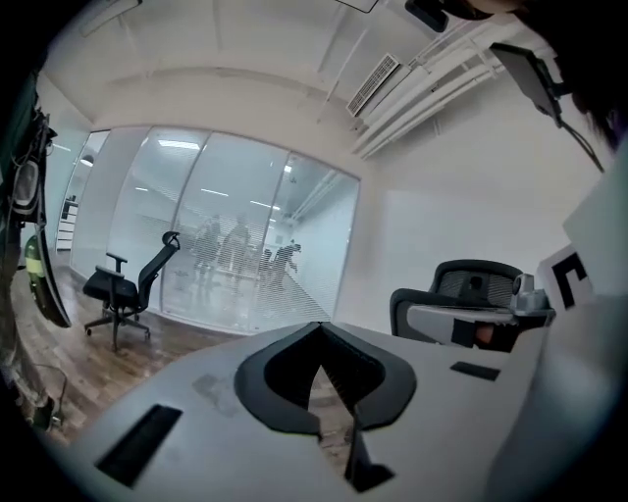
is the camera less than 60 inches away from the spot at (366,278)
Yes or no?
No
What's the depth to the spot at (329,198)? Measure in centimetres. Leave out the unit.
190
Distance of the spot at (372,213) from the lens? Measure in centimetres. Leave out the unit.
209
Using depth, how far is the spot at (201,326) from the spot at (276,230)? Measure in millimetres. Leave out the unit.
1445
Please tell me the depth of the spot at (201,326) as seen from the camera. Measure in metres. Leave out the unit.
1.36
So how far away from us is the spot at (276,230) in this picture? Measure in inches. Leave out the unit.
66
